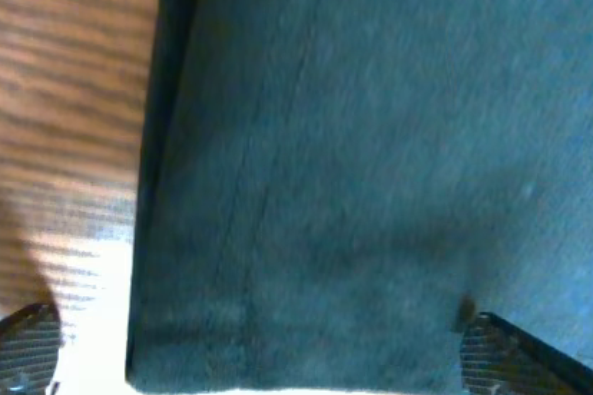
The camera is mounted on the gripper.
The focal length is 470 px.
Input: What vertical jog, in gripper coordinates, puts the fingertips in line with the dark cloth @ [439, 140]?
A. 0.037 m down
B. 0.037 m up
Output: B. 0.037 m up
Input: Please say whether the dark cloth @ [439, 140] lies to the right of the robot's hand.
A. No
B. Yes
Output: B. Yes
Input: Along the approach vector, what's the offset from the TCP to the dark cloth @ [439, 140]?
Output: 0.012 m
